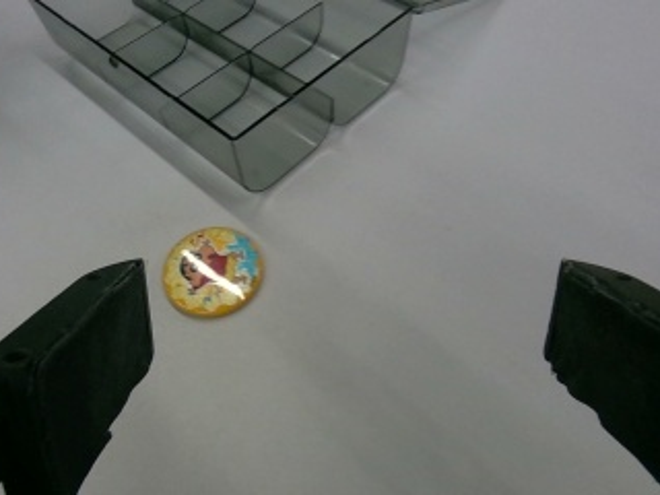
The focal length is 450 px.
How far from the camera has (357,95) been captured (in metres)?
0.233

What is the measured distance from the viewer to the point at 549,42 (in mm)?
280

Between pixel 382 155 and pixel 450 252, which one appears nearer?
pixel 450 252

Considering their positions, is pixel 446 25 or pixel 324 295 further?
pixel 446 25

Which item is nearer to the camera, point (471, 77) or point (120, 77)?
point (120, 77)

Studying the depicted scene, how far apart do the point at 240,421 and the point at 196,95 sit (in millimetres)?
183

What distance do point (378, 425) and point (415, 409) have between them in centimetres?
1.5

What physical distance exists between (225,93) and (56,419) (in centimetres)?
22.7

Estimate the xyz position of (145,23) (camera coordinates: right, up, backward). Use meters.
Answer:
(-0.124, 0.151, -0.294)

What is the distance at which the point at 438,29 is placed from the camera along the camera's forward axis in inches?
11.38

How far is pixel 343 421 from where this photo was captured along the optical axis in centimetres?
16.6

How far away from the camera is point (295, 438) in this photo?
0.533ft

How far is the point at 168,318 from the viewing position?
0.614ft

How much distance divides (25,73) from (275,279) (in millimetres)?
227

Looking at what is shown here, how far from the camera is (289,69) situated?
26.6 centimetres

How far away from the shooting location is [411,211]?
0.705 ft

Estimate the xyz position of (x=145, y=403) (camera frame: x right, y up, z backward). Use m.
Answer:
(-0.071, -0.060, -0.169)

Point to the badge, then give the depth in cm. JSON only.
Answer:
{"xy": [213, 271], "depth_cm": 19.2}
